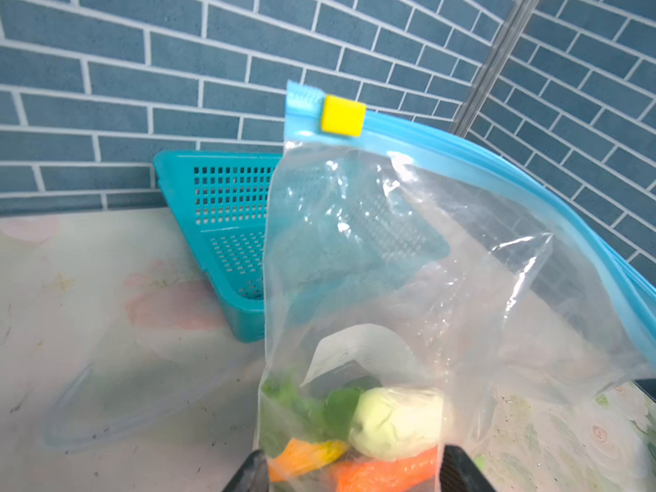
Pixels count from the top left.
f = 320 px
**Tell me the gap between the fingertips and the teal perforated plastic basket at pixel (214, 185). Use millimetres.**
My estimate: 439 mm.

